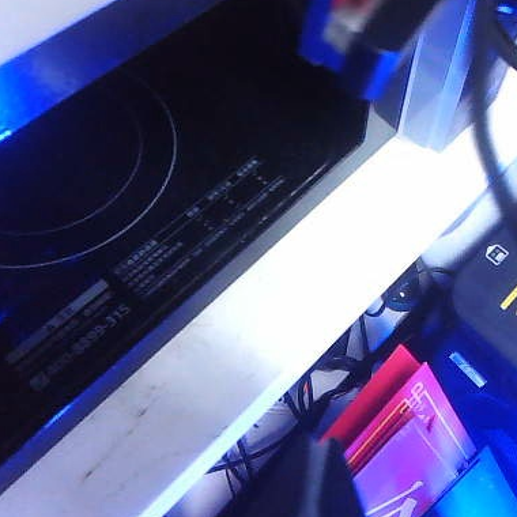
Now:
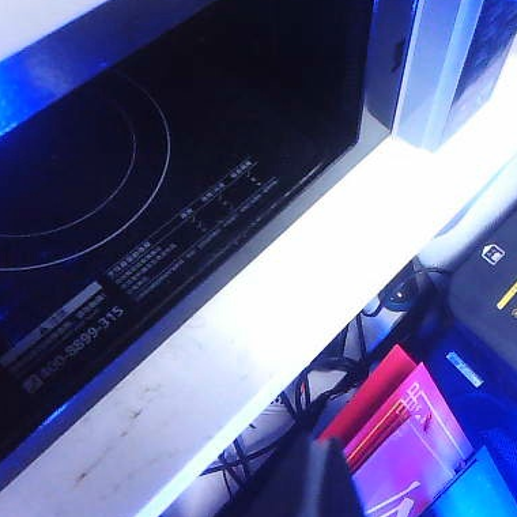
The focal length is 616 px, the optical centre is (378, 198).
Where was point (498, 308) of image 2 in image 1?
[502, 308]
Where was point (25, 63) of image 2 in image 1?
[31, 63]
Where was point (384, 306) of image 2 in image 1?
[387, 306]
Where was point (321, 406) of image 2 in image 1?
[324, 405]
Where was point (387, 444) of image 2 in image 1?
[390, 443]
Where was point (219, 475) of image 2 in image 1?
[222, 474]
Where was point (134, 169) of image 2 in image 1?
[140, 168]
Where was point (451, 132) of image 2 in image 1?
[456, 132]
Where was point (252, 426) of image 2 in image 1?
[256, 426]
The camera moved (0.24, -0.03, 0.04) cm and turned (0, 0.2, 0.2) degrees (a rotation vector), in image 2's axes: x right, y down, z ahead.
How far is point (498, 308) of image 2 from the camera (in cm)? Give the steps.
Match in image 1: (502, 308)
Lens distortion: small
Corrected for the turn = (502, 308) rotated by (0, -0.2, -0.2) degrees = (500, 307)
Shift in x = 500 - 498 = 2 px, too small to triangulate
Depth by eye ≈ 68.8 cm
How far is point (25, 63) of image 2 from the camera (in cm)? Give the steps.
Match in image 1: (31, 63)
Lens distortion: small
Corrected for the turn = (31, 63) rotated by (0, -0.2, -0.2) degrees = (28, 64)
Shift in x = 28 - 25 = 3 px, too small to triangulate
Depth by eye ≈ 16.9 cm
